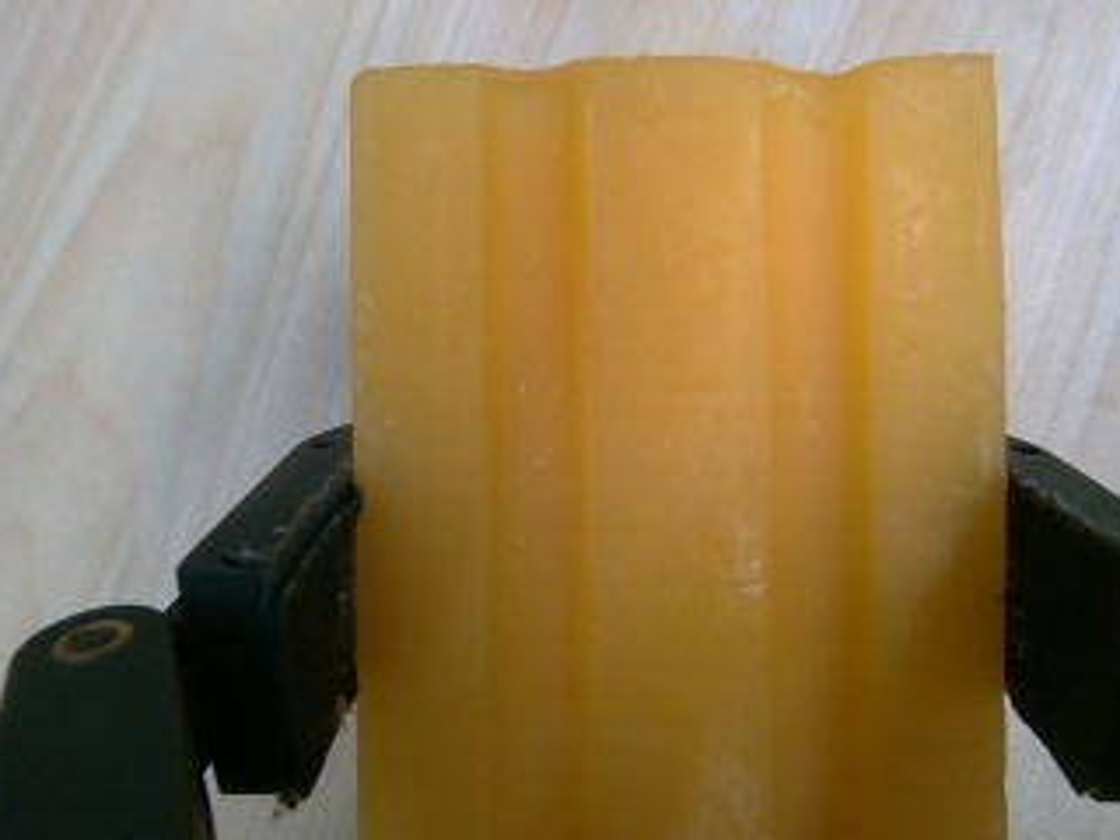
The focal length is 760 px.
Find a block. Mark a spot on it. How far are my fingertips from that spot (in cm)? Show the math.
Where the fingertips would meet: pixel (660, 470), depth ~ 11.4 cm
Block: pixel (677, 456), depth ~ 7.6 cm
Ahead = object depth - fingertip depth = 7.6 - 11.4 = -3.8 cm
Right of the fingertips ~ -0.1 cm
Down from the fingertips ~ -0.4 cm
Distance = sqrt(ahead**2 + right**2 + down**2) = sqrt((-3.8)**2 + (-0.1)**2 + (-0.4)**2) = 3.8 cm
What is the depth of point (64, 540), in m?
0.138
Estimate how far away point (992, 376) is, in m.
0.078
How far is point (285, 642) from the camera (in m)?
0.066
